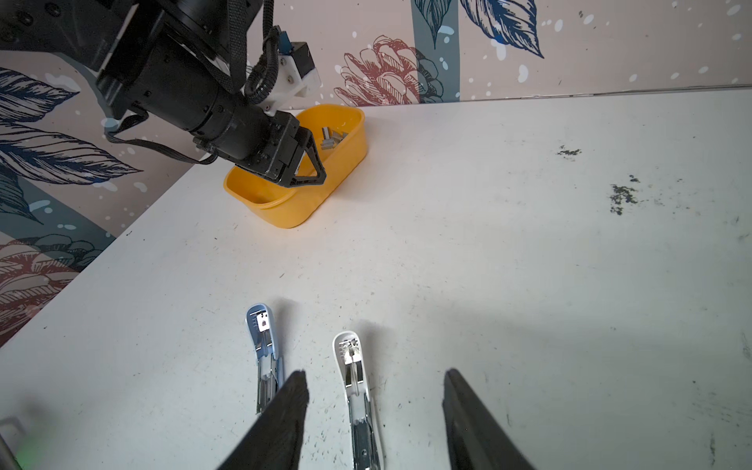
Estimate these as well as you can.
Comparing the white stapler at (355, 378) and the blue stapler at (265, 346), the object at the greater distance from the gripper's fingertips is the blue stapler.
From the tray at (293, 211), the spot where the white stapler at (355, 378) is lies, in the camera's frame, 4 inches right, 6 inches down and 5 inches back.
